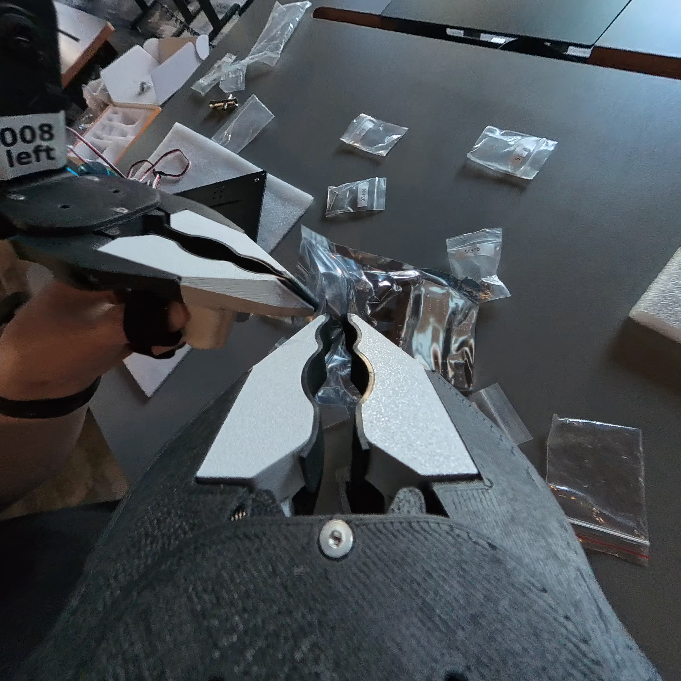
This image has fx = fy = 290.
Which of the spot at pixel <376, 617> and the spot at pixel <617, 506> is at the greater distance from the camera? spot at pixel <617, 506>
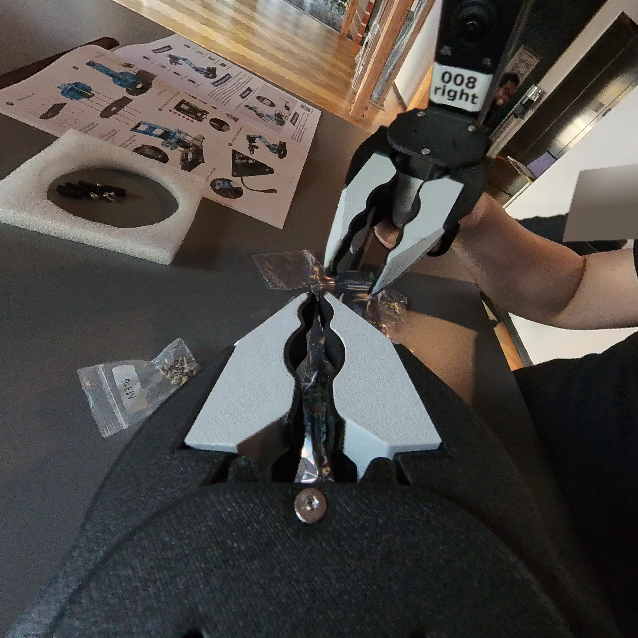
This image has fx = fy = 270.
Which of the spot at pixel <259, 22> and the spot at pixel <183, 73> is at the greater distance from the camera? spot at pixel <259, 22>
